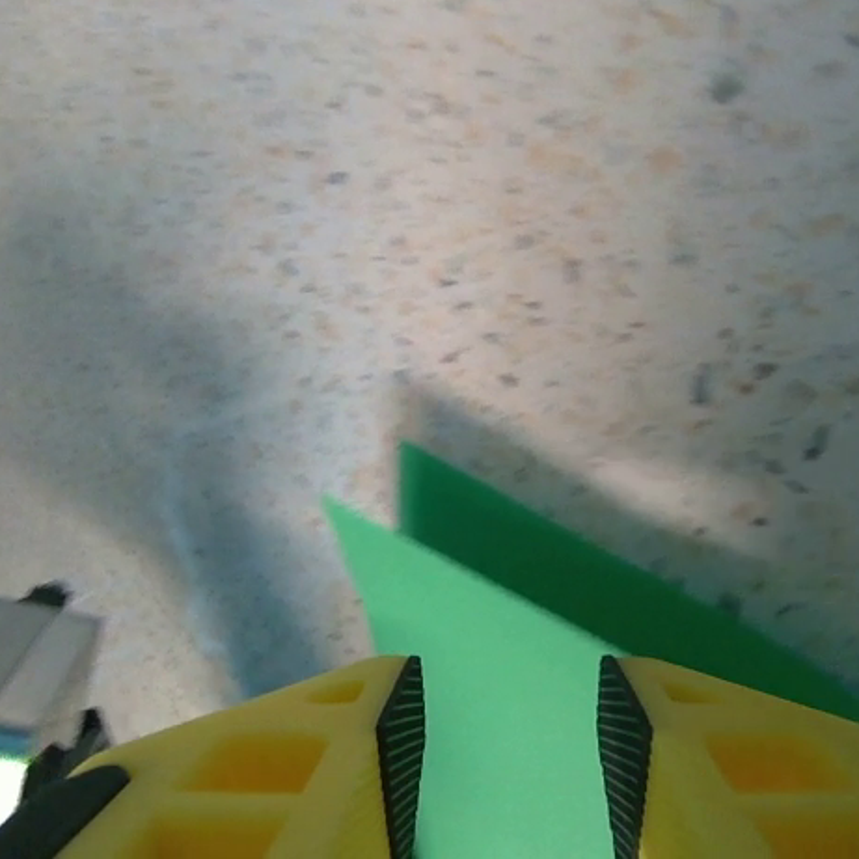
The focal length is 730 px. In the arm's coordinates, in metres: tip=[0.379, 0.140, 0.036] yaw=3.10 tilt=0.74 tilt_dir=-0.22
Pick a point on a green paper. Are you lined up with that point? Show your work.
Green paper: at (449, 513)
Going straight down, the gripper lands at: (639, 592)
Error right in the picture ~ -0.043 m
Error up in the picture ~ -0.001 m
Picture right, in the arm's axes = (cos(yaw), sin(yaw)) = (cos(3.10), sin(3.10)) = (-0.999, 0.042)
Picture up, in the arm's axes = (-sin(yaw), cos(yaw)) = (-0.042, -0.999)
Move = error right * picture right + error up * picture up = -0.043 * (-0.999, 0.042) + (-0.001) * (-0.042, -0.999) = (0.043, -0.001) m
Target = tip + move = (0.379, 0.140) + (0.043, -0.001) = (0.422, 0.139) m
Length of the move = sqrt(0.043**2 + (-0.001)**2) = 0.043 m
Lined up (within 0.02 m)? 0.043 >= 0.02, so no
